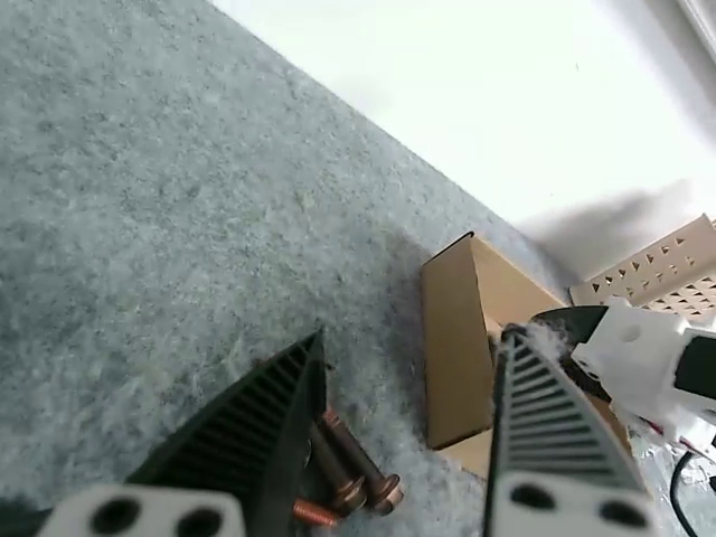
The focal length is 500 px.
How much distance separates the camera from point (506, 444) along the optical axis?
8.6 centimetres

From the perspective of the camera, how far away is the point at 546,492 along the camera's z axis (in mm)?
74

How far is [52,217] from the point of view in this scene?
0.661 feet

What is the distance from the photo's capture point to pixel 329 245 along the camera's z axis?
0.32m

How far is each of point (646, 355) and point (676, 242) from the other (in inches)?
13.76

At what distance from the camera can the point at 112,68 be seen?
0.898 feet

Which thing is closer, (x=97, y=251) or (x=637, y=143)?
(x=97, y=251)

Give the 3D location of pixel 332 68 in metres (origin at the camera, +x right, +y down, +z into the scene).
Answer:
(-0.022, -0.174, 0.438)

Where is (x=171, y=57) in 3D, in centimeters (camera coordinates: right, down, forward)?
(-11.7, -13.2, 31.6)

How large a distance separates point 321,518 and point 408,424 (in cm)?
8.9

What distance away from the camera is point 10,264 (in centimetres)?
18.1

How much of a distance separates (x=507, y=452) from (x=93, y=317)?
165 mm

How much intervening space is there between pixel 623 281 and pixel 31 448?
588 millimetres

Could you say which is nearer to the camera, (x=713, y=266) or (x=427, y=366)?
(x=427, y=366)

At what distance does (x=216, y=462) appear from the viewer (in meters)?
0.09

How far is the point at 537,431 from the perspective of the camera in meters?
0.09

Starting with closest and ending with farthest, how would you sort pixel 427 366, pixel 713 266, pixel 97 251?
pixel 97 251 → pixel 427 366 → pixel 713 266

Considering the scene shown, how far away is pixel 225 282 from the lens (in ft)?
0.80

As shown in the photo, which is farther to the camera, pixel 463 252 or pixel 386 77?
pixel 386 77

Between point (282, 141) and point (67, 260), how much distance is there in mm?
185

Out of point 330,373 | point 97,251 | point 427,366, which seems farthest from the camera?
point 427,366

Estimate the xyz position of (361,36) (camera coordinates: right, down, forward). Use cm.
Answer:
(0.3, -19.3, 41.9)

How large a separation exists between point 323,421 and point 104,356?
3.83 inches
